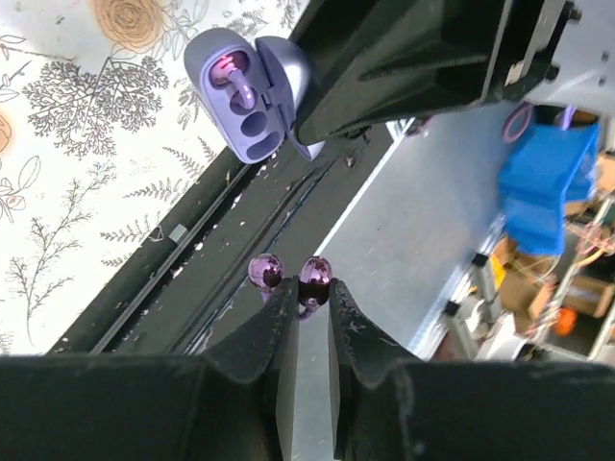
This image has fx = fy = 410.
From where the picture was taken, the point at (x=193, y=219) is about thirty-three centimetres away.
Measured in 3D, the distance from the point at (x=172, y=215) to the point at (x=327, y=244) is eighteen centimetres.
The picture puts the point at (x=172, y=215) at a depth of thirty-two centimetres.
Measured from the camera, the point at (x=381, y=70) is sixteen centimetres away.
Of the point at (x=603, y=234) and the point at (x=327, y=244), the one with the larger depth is the point at (x=603, y=234).
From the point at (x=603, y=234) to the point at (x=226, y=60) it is four hundred forty centimetres.
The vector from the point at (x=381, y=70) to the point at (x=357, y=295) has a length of thirty-nine centimetres.
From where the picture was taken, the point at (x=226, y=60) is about sixteen centimetres away.
